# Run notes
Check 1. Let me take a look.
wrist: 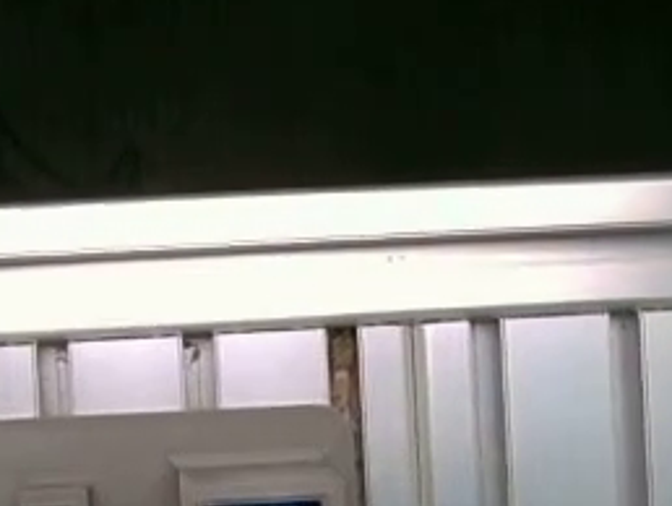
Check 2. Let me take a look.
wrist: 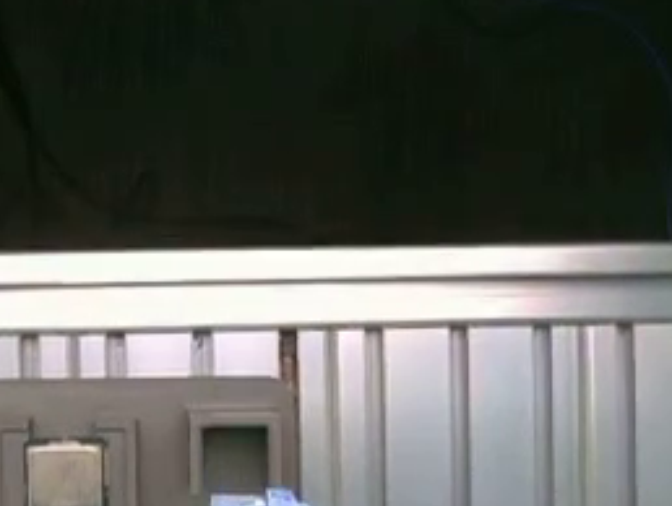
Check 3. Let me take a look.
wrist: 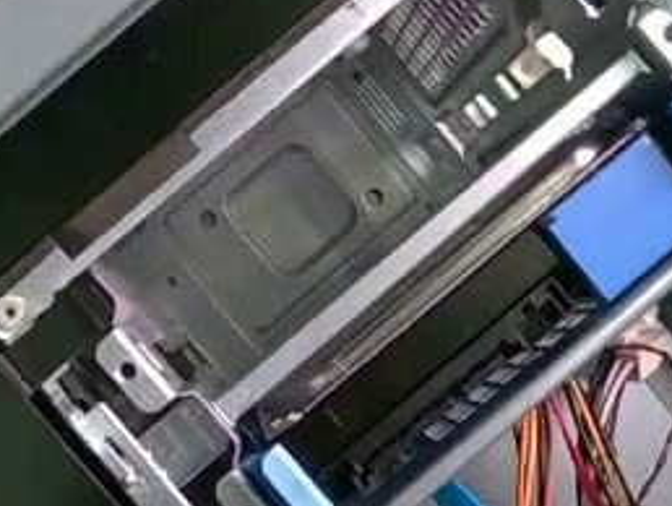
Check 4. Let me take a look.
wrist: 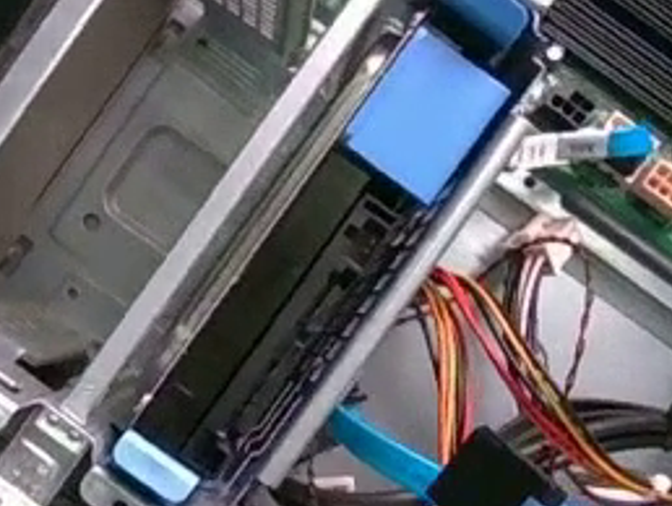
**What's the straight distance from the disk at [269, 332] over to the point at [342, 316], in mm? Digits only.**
15

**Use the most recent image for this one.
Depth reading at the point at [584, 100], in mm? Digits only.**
331

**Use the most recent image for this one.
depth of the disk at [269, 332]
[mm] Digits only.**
195

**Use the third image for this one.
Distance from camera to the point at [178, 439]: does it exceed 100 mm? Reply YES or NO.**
YES

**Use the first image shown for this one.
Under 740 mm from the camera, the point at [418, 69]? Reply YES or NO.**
NO

